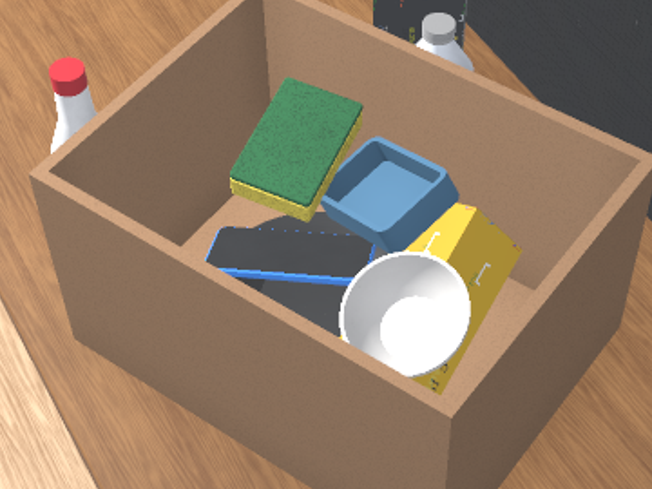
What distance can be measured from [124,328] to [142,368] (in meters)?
0.050

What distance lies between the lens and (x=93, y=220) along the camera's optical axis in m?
1.088

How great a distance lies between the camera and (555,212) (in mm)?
1204

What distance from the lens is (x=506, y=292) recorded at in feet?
4.243

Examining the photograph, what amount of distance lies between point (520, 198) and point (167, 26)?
0.520 meters

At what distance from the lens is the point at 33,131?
1450 mm

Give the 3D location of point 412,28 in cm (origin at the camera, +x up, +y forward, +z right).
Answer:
(21.9, 142.4, 8.7)

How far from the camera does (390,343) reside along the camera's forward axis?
3.602ft

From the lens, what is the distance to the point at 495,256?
3.764 feet

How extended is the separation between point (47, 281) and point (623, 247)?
53.9 centimetres

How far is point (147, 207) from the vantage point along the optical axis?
49.47 inches

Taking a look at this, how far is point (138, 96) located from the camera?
1.167 m

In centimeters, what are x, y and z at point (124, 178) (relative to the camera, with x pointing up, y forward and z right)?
(5.7, 120.3, -17.5)

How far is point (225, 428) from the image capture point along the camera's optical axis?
1.194 metres

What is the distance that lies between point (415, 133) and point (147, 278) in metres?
0.298

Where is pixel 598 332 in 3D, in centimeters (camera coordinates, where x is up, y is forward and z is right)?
(-7.6, 120.5, 23.6)
